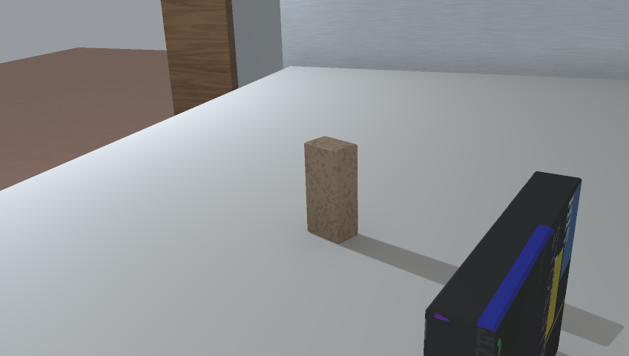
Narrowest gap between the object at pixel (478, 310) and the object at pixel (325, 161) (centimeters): 11.4
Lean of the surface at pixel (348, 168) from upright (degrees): 0
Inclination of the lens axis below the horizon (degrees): 21
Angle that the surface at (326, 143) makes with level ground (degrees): 1
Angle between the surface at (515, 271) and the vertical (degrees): 90
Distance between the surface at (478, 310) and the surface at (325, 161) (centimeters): 19.1
